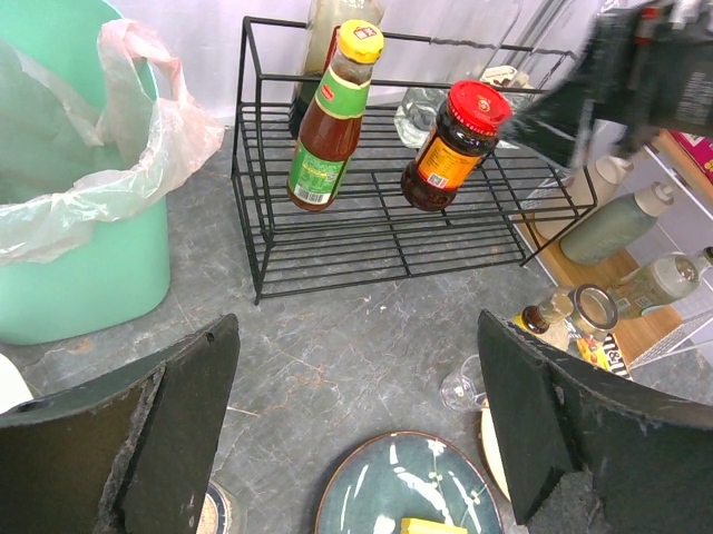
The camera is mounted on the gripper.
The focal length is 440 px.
> Which direction, right or left, gets the blue plate near [402, 475] over to the green bin near [109, 280]?
left
> For the bottle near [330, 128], the stationary target, which direction must the green bin near [109, 280] be moved horizontally in the image?
right
> quick one: in the image, would the blue plate near [402, 475] go down or up to get to the bottle?
up
> Which direction in the image, down or up, should the bottle be moved toward the green bin near [109, 280]?
down
> Compared with 0.07 meters, is the bottle narrower?
yes
